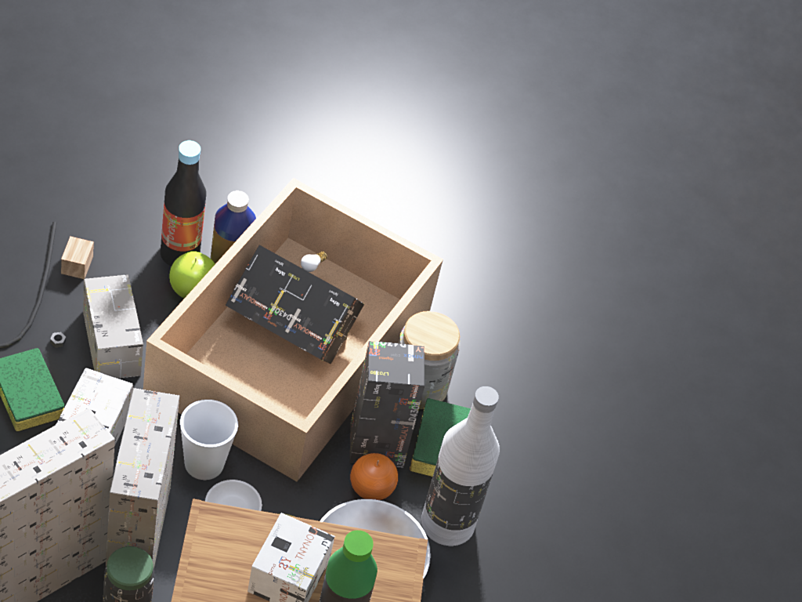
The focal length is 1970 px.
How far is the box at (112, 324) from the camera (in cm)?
282.0
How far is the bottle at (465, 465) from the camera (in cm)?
255.8
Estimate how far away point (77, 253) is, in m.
2.889
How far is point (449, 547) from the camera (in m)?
2.706
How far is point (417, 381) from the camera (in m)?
2.629
